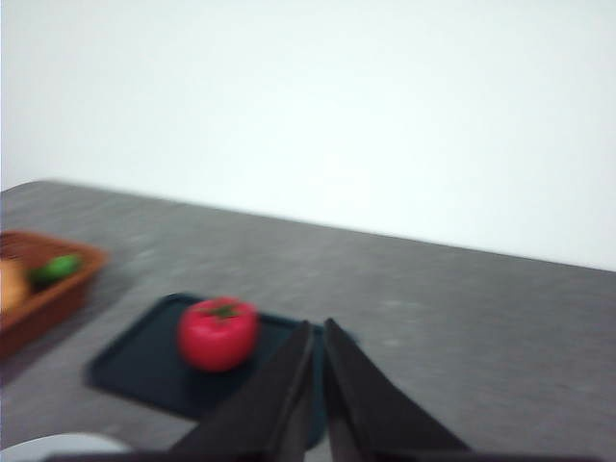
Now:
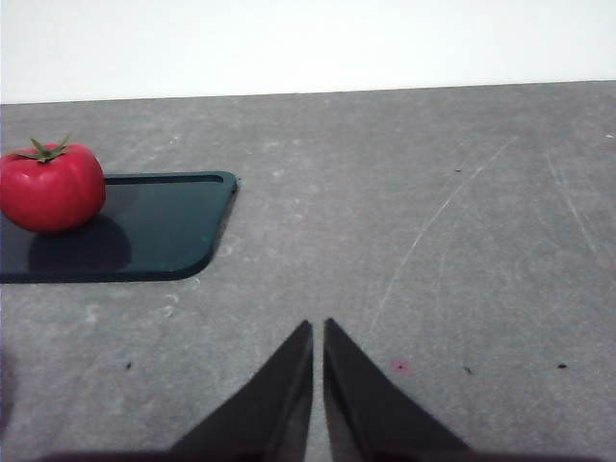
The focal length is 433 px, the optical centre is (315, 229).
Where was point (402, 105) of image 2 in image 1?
[524, 283]
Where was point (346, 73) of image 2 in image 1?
[474, 235]
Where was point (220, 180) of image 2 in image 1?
hidden
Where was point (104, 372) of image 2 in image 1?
out of view
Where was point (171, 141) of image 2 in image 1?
[308, 279]
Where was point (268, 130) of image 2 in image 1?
[391, 285]
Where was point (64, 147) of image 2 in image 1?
[234, 303]
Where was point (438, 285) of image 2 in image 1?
out of view
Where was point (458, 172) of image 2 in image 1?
[568, 394]
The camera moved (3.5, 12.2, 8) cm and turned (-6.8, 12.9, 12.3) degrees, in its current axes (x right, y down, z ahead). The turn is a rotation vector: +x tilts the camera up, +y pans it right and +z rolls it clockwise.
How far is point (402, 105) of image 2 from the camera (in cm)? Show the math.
Match in image 1: (524, 283)
Lens distortion: small
Without the rotation = (524, 283) rotated by (6.8, -12.9, -12.3) degrees = (415, 197)
Parallax in y = 197 - 105 = 92 px
Pixels from centre = 197 - 229 = -32 px
Depth = (focal length * move down - pixels from centre * move ahead) / parallax = (433 * 12.2 - (-32) * 8) / 92 = (5282.6 - (-256)) / 92 = 5538.6 / 92 = 60.2 cm
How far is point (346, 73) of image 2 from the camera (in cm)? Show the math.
Match in image 1: (474, 235)
Lens distortion: small
Without the rotation = (474, 235) rotated by (6.8, -12.9, -12.3) degrees = (364, 162)
Parallax in y = 162 - 73 = 89 px
Pixels from centre = 162 - 229 = -67 px
Depth = (focal length * move down - pixels from centre * move ahead) / parallax = (433 * 12.2 - (-67) * 8) / 89 = (5282.6 - (-536)) / 89 = 5818.6 / 89 = 65.4 cm
